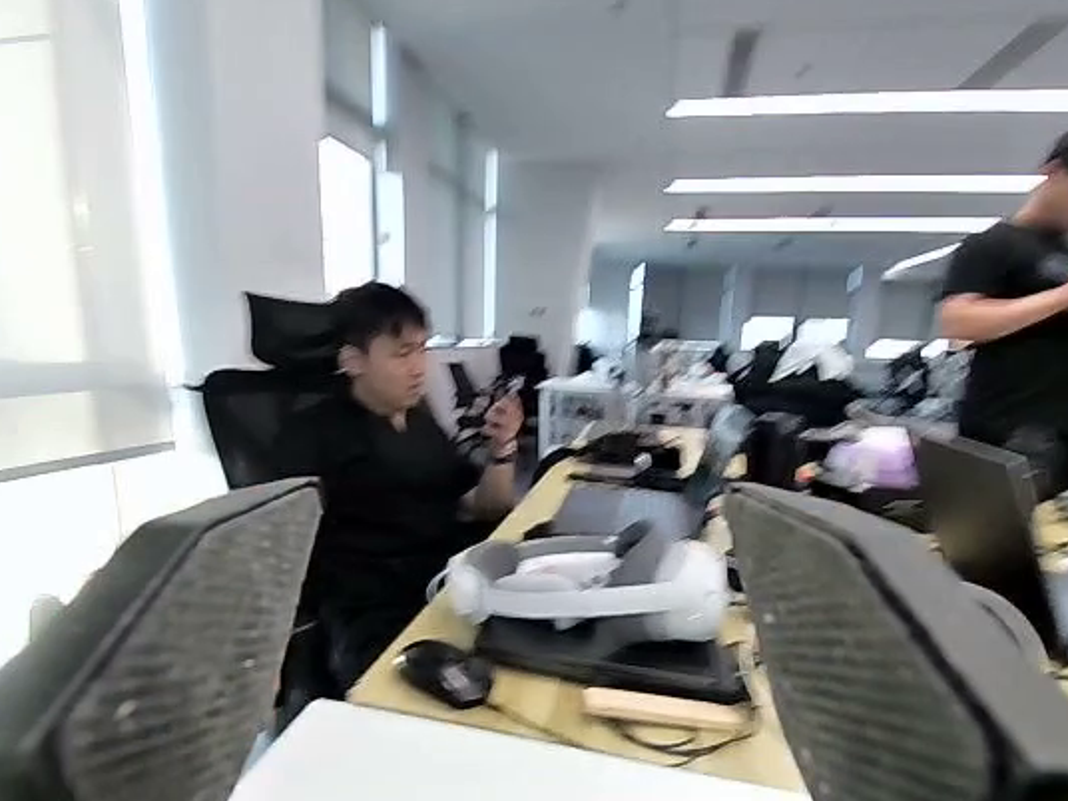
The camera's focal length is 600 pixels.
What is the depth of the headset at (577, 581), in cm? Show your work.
Actual size ≈ 30.1 cm
Edge pixels: (447, 581), (726, 581)
Size in pixels = 726 − 447 = 279 px
Depth = focal length × actual size / size in pixels = 600 × 30.1 / 279 = 64.7 cm
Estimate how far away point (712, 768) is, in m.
0.494
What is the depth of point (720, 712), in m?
0.548
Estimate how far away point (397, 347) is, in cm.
118.7
